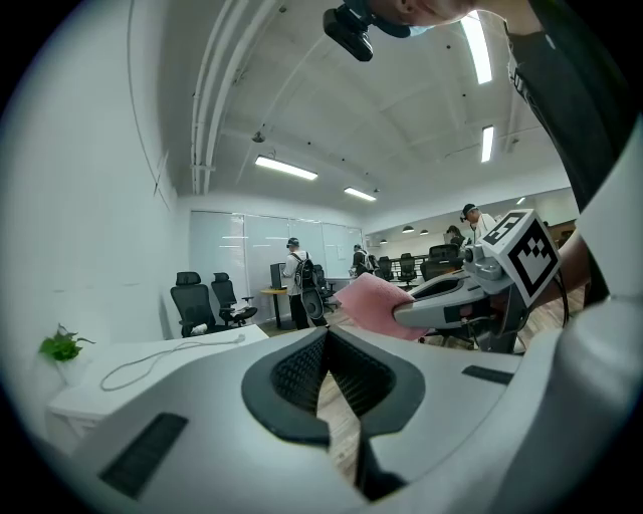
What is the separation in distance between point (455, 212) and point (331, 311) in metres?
4.78

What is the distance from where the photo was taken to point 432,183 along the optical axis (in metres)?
4.15

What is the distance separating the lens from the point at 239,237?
2973mm

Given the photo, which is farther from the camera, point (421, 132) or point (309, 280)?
point (421, 132)

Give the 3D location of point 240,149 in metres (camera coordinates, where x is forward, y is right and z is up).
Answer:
(2.479, -1.682, 2.168)

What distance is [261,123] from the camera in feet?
6.46

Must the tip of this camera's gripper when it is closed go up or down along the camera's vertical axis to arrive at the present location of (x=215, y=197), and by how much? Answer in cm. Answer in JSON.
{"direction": "up", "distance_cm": 127.2}

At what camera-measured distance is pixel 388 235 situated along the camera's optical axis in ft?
19.37

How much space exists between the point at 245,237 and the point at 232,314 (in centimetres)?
163.4

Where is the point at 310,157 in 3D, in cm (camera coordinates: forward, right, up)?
(306.1, -28.1, 222.5)

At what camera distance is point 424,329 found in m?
0.15

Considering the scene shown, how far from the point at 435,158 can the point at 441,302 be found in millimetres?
5425

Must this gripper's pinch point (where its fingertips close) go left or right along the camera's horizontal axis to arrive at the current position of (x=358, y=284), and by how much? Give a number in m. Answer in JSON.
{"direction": "right", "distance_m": 0.038}

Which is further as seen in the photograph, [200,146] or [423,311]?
[200,146]

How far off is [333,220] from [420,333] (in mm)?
4929

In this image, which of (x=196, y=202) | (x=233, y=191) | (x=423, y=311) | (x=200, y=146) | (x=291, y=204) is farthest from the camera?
(x=291, y=204)

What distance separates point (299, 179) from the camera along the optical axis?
4024 mm

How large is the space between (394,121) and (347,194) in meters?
2.86

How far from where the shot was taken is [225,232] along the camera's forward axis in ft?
9.14

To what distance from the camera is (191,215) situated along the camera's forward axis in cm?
233.0

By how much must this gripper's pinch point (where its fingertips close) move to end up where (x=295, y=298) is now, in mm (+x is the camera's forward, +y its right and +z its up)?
(2189, -439, -627)

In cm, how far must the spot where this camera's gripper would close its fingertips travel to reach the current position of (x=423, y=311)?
10.7

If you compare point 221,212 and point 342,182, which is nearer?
point 221,212

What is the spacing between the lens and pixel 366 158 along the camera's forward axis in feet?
11.77

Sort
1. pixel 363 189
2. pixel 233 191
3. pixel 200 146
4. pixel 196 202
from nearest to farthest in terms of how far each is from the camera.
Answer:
pixel 200 146 → pixel 196 202 → pixel 233 191 → pixel 363 189

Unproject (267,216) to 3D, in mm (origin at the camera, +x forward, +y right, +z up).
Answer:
(3444, -1333, 939)

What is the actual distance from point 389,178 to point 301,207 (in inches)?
123.72
